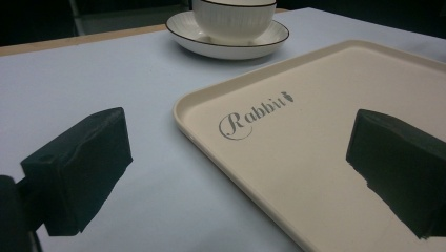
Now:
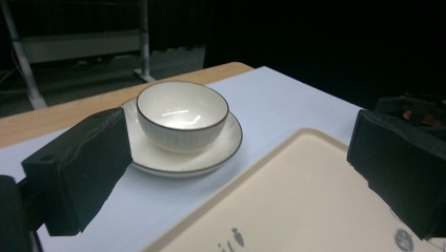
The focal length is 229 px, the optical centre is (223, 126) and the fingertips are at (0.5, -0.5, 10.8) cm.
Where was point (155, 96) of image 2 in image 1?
out of view
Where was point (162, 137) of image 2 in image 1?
[216, 16]
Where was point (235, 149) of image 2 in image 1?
[281, 39]
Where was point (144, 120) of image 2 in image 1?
[198, 2]
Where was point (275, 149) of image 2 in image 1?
[321, 49]
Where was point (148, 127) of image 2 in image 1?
[202, 10]
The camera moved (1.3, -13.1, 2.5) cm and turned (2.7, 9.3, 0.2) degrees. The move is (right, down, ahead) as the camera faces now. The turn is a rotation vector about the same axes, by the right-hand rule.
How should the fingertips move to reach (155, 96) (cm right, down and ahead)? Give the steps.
Same point in image 1: out of view, so can't triangulate
Depth ≈ 31.2 cm
Right of the camera = (x − centre x) × depth ÷ focal length = (155 − 223) × 31.2 ÷ 229 = -9.3 cm
Down from the camera = (y − centre y) × depth ÷ focal length = (96 − 126) × 31.2 ÷ 229 = -4.1 cm
Offset = (right, down, depth) − fingertips = (-9.3, -4.1, 31.2) − (0.5, -0.5, 10.8) = (-9.8, -3.6, 20.4) cm
Would the fingertips close on that exact spot? no
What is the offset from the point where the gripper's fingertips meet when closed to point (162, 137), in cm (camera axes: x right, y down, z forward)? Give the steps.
Same point in image 1: (216, 16)
Lens distortion: small
With the camera's turn undone = (216, 16) rotated by (-2.7, -9.3, -0.2) degrees = (178, 27)
Disparity in y = 27 − 137 = -110 px
Pixels from centre = 27 − 126 = -99 px
Depth = (focal length × move down − pixels from centre × move ahead) ÷ disparity = (229 × (-13.1) − (-99) × 2.5) ÷ (-110) = (-2999.9 − (-247.5)) ÷ (-110) = -2752.4 ÷ (-110) = 25.0 cm
Right of the camera = (x − centre x) × depth ÷ focal length = (162 − 223) × 25.0 ÷ 229 = -6.7 cm
Down from the camera = (y − centre y) × depth ÷ focal length = (137 − 126) × 25.0 ÷ 229 = 1.2 cm
Offset = (right, down, depth) − fingertips = (-6.7, 1.2, 25.0) − (0.5, -0.5, 10.8) = (-7.2, 1.7, 14.2) cm
Would the fingertips close on that exact spot? no
